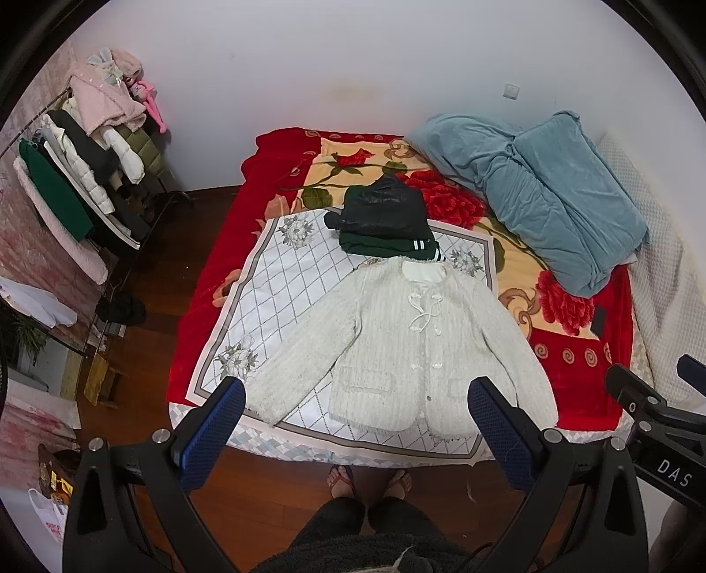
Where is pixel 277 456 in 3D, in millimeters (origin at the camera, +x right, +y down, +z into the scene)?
(-227, 451, 622)

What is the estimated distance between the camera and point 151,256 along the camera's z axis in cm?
136.8

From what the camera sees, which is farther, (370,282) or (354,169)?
(354,169)

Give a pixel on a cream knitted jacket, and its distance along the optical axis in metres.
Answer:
(406, 344), 0.736 metres

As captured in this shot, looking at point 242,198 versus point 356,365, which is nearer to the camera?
point 356,365

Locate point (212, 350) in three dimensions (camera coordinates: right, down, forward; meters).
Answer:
(-0.430, 0.163, 0.693)

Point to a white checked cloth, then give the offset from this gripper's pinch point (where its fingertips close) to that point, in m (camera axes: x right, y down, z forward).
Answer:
(287, 282), offset (-0.228, -0.073, 0.698)

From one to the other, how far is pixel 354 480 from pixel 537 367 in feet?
2.691

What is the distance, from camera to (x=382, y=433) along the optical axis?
2.007ft

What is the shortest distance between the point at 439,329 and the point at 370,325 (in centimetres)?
20.5

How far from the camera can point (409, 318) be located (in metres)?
0.777

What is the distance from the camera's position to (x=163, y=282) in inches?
50.57

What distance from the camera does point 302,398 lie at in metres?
0.643

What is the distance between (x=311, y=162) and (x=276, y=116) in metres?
0.437

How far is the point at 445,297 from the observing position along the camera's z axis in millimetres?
803

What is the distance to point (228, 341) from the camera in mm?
723

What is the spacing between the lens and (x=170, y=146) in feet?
4.123

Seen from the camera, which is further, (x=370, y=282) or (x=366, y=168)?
(x=366, y=168)

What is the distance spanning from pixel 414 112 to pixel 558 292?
1.118m

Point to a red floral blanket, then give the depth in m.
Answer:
(569, 348), 0.722 m

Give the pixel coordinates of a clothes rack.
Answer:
(75,185)
